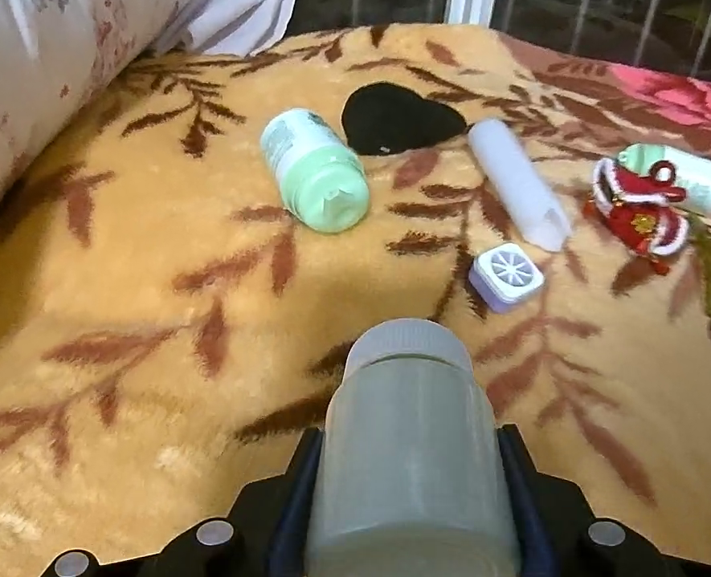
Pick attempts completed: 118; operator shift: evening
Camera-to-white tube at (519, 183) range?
0.284 metres

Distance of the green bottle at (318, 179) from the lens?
0.254 metres

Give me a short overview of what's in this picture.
Several small items are lying on a fuzzy blanket with a leaf pattern, including bottles, a tube, a little square item and a trimmed ornament. At the front, a gripper is holding a container. A pillow or cushion is on the left, and there is what looks like a barred window at the back.

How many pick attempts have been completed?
118 attempts

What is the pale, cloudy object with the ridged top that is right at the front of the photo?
A plastic jar with a lid

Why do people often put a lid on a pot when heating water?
A lid keeps the heat and steam in, so the water boils faster and uses less energy.

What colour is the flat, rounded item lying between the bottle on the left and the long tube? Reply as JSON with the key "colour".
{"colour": "black"}

